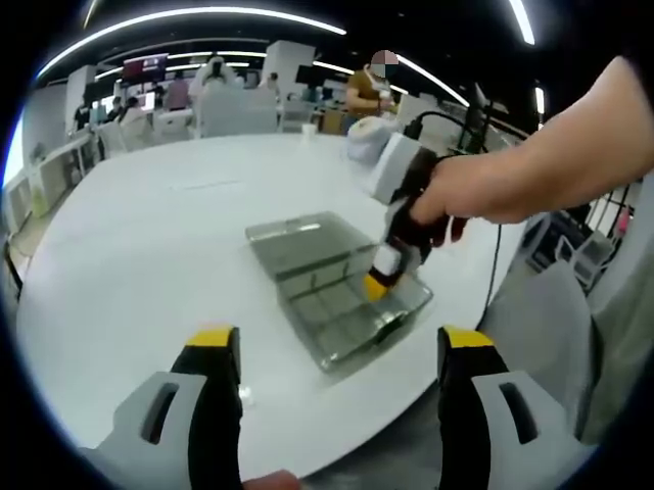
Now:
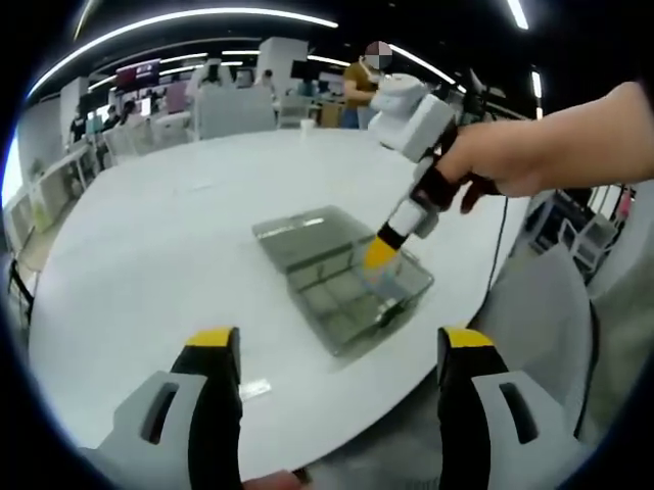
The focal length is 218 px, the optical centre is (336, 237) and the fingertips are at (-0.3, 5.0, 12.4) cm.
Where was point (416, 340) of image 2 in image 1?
[414, 355]
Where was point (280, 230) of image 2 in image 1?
[274, 234]
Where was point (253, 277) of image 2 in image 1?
[244, 282]
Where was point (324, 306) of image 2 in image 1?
[316, 318]
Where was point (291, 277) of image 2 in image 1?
[283, 285]
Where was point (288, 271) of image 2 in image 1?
[280, 278]
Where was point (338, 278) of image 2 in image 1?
[332, 288]
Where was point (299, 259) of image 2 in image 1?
[292, 267]
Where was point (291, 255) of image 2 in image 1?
[284, 262]
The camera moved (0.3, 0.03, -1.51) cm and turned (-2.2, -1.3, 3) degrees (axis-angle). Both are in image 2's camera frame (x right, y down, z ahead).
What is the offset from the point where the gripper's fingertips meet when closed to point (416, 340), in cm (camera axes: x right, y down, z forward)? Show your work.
Same point in image 1: (414, 355)
Lens distortion: too large to triangulate
Estimated depth ≈ 24.3 cm
Right of the camera ≈ 10.2 cm
Down from the camera ≈ 13.2 cm
Offset = (right, down, depth) - fingertips = (10.2, 13.2, 24.3) - (-0.3, 5.0, 12.4) = (10.5, 8.2, 11.9) cm
Between the fingers? no
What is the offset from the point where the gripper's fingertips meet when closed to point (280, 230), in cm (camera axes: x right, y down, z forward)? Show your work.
Same point in image 1: (274, 234)
Lens distortion: small
Corrected for the turn = (274, 234) rotated by (2.2, 1.3, -3) degrees = (279, 229)
Parallax in x = 279 - 280 = -1 px, too small to triangulate
Estimated depth ≈ 34.8 cm
Right of the camera ≈ -9.1 cm
Down from the camera ≈ -1.1 cm
Offset = (right, down, depth) - fingertips = (-9.1, -1.1, 34.8) - (-0.3, 5.0, 12.4) = (-8.8, -6.1, 22.4) cm
Between the fingers? no
